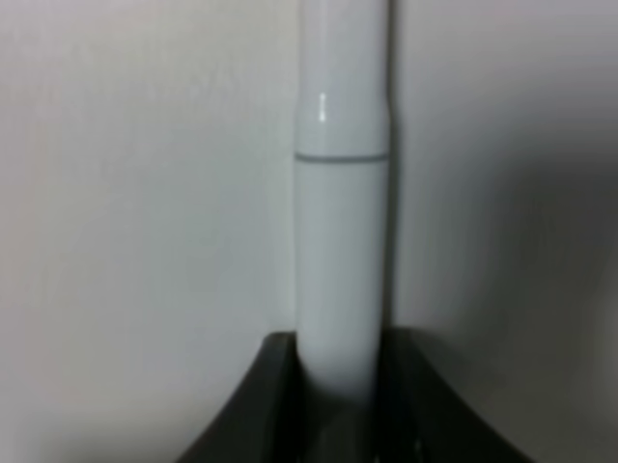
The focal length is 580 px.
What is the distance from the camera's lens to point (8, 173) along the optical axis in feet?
0.371

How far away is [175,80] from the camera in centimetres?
10.9

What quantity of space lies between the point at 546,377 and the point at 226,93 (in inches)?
3.54

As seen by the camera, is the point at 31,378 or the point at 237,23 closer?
the point at 237,23

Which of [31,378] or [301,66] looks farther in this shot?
[31,378]

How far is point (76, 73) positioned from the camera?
10.8 centimetres

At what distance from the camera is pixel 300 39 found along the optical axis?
0.102 metres

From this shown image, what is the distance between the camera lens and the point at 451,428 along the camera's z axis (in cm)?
8.6

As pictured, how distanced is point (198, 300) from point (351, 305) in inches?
1.35

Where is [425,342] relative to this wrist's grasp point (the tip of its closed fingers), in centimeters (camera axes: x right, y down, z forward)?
(2.0, -0.7, 0.1)

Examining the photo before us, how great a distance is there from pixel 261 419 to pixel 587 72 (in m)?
0.085

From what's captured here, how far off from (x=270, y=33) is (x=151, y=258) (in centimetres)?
5.0

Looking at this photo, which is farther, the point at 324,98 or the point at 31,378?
the point at 31,378

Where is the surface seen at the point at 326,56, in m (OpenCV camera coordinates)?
(0.002, -0.030, 0.097)

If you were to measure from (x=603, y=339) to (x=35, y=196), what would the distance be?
0.393ft

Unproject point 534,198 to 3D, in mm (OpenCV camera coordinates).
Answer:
(43, -7, 116)

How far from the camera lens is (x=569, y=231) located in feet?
0.388

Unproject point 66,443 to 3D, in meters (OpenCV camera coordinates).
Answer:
(-0.055, 0.046, 0.131)

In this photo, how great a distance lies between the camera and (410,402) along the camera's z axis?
0.090 metres

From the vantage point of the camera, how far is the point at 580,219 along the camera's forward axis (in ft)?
0.385

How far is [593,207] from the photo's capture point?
0.117m

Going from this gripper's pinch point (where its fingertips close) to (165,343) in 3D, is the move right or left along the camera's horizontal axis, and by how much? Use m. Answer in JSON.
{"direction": "left", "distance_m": 0.035}

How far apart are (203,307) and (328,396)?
0.033m

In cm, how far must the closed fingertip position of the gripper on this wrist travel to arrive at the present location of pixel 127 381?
4.4
